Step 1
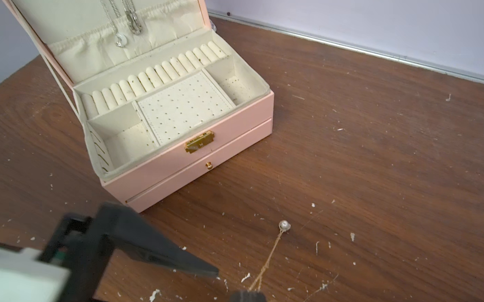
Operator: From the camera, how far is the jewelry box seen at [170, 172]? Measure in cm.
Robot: 30.3 centimetres
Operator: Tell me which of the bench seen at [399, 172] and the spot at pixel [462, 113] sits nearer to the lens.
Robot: the bench seen at [399, 172]
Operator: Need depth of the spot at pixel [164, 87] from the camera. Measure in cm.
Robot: 35.3 centimetres
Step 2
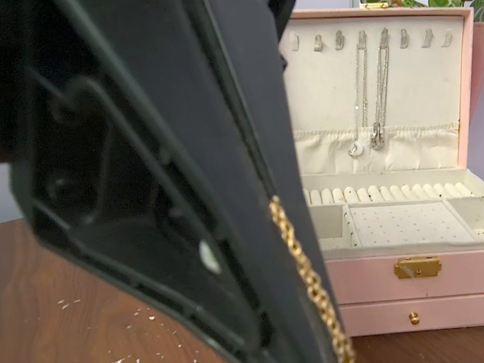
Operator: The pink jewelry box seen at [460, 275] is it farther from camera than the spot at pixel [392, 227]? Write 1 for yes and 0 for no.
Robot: 0
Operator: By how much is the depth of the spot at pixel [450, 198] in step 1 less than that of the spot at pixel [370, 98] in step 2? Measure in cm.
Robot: 11.3 centimetres
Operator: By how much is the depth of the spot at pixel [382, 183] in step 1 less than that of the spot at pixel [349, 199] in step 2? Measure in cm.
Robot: 9.0 centimetres
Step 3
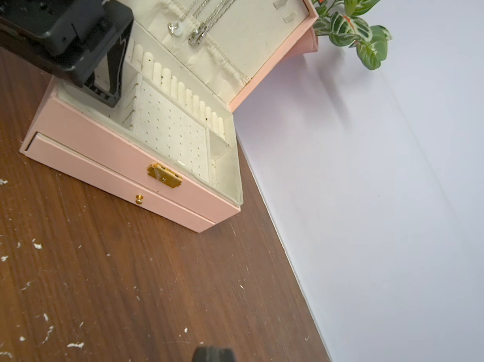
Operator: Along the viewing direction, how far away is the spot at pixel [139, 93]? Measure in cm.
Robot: 32.6 centimetres
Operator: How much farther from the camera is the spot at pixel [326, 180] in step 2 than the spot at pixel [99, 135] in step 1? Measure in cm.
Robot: 12.5 centimetres
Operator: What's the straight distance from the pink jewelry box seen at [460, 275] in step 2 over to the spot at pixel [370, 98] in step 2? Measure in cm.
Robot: 23.4 centimetres
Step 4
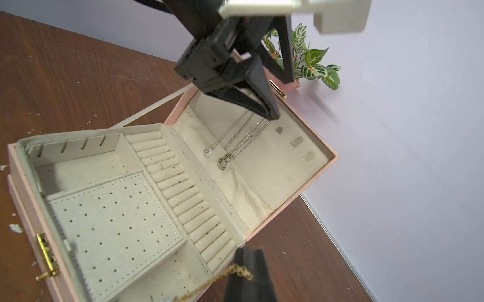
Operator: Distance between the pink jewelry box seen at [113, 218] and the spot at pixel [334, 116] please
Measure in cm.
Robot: 53.4 centimetres
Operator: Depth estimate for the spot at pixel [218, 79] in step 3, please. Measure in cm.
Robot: 43.0 centimetres
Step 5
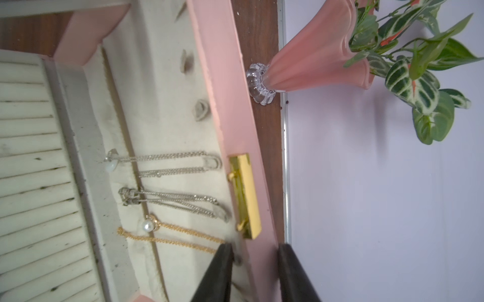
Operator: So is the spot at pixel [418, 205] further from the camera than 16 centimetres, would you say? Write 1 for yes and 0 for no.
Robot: 1
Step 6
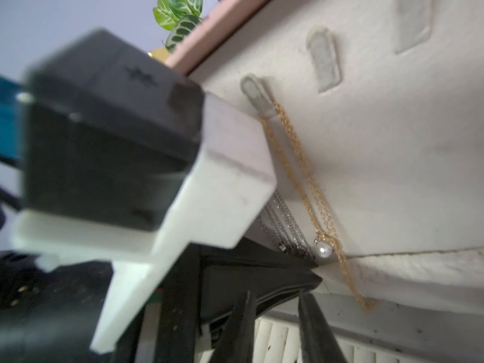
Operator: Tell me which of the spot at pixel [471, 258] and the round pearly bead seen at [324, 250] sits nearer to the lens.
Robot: the spot at pixel [471, 258]
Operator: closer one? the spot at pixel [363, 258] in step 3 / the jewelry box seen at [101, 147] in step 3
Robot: the jewelry box seen at [101, 147] in step 3
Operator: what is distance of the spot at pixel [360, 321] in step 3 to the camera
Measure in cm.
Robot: 53.4 centimetres
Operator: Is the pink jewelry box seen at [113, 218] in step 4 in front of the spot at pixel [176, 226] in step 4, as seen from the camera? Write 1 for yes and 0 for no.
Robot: 1
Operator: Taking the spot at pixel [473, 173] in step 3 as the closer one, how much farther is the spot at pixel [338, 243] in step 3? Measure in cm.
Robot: 7.5 centimetres
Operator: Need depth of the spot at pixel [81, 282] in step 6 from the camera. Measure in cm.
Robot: 10.2 centimetres
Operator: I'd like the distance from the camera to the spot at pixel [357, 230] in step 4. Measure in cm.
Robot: 51.4 centimetres
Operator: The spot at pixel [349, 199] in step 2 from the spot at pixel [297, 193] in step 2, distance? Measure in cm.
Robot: 37.0 centimetres
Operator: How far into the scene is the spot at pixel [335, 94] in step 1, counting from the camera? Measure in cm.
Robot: 44.3 centimetres
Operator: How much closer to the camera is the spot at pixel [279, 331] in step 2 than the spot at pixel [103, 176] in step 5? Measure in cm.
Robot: 10.0 centimetres
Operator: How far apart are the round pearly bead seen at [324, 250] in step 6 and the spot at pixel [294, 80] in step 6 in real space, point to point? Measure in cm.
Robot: 10.5 centimetres
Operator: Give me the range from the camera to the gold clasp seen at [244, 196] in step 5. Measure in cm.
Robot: 7.3 centimetres
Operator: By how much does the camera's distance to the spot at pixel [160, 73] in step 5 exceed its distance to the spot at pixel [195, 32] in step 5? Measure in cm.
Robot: 2.7 centimetres
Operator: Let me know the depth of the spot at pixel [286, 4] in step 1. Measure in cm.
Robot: 49.5 centimetres
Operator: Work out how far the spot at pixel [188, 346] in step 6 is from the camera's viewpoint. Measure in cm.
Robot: 8.7 centimetres
